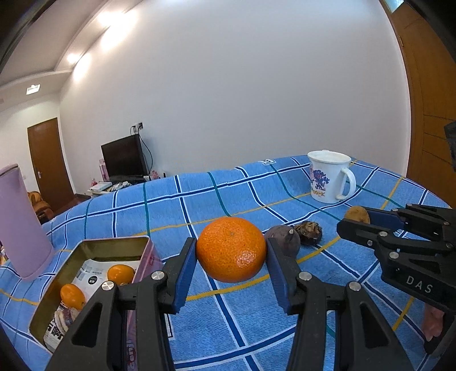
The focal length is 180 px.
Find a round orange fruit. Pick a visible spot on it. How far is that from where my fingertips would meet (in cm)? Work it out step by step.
Where the fingertips would meet: pixel (229, 242), depth ≈ 13.1 cm
Round orange fruit: pixel (230, 245), depth ≈ 10.0 cm
Ahead = object depth - fingertip depth = 10.0 - 13.1 = -3.1 cm
Right of the fingertips ≈ 0.0 cm
Down from the fingertips ≈ -0.6 cm
Distance = √(ahead² + right² + down²) = √((-3.1)² + 0.0² + (-0.6)²) = 3.2 cm
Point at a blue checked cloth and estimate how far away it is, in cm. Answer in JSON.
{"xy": [239, 329], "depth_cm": 13.3}
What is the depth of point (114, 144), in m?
1.621
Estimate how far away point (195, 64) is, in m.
1.141
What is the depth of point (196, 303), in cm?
16.4
